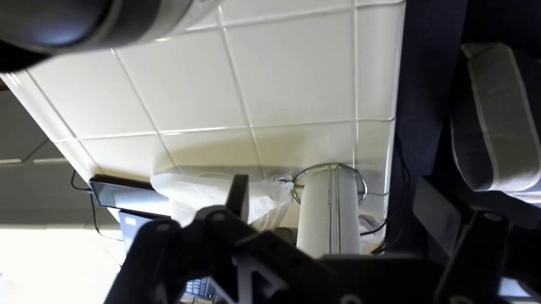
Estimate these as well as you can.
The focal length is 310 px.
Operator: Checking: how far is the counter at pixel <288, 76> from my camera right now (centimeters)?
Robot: The camera is 40.3 cm from the counter at pixel <288, 76>.
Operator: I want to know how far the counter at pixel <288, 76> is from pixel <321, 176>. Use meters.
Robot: Just about 0.181 m.
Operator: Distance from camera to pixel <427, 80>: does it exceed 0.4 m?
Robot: Yes
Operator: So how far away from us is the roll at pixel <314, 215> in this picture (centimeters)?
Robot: That's 45.0 cm.
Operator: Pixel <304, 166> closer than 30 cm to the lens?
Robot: No
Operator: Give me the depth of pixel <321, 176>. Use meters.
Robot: 0.505 m or so.
